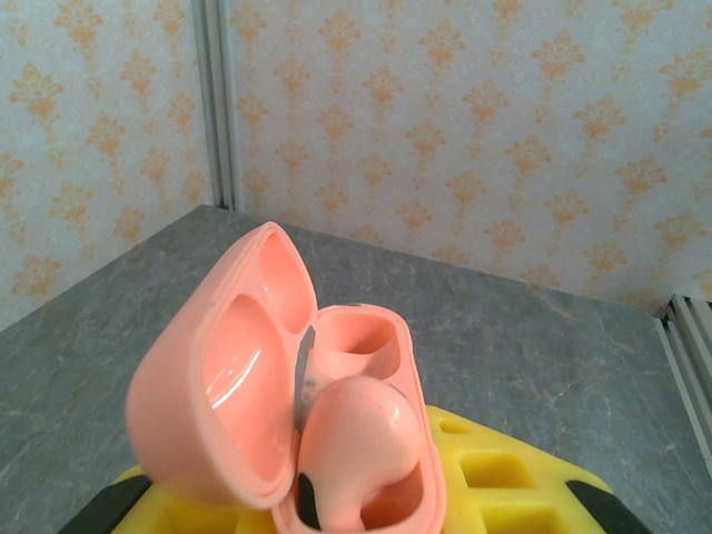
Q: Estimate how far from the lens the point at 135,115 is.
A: Approximately 57.3 cm
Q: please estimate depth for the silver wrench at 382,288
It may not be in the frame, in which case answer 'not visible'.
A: not visible
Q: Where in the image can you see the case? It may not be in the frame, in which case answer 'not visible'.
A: 367,334
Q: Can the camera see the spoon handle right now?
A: No
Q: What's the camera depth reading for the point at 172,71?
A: Approximately 61.6 cm
